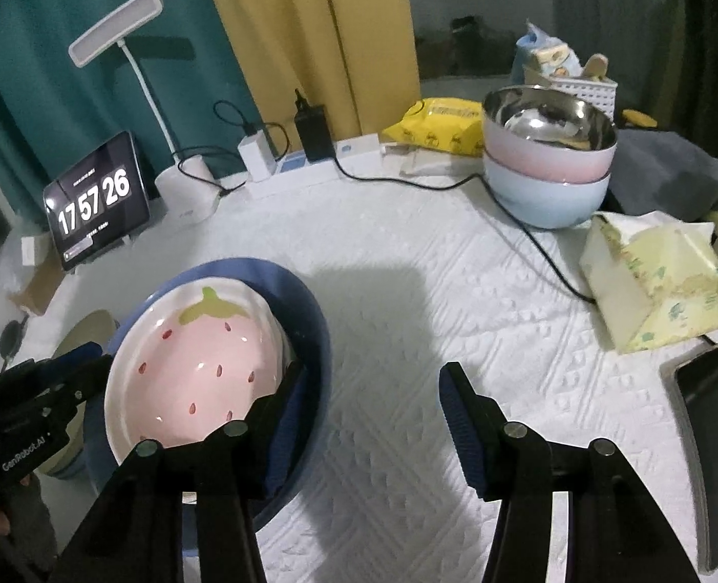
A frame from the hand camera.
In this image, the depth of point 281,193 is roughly 39.3 cm.
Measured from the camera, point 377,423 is 17.9 cm away.
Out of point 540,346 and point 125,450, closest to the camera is point 125,450.
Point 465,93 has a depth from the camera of 54.5 cm.
